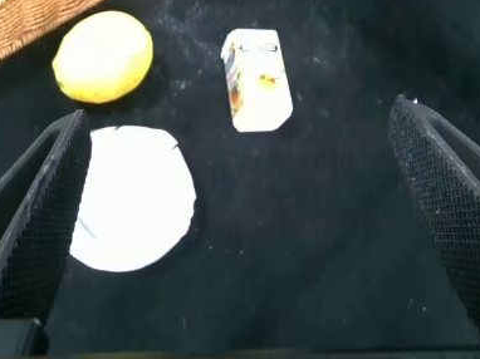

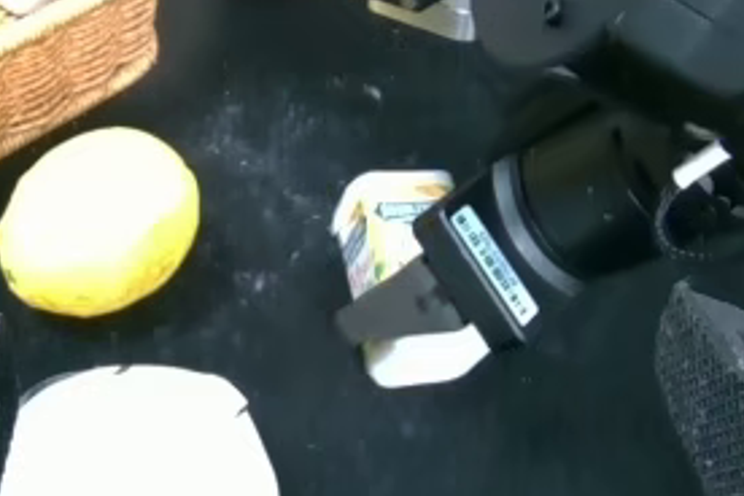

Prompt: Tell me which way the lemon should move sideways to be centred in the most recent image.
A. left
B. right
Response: B. right

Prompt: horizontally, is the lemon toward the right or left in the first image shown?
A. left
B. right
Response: A. left

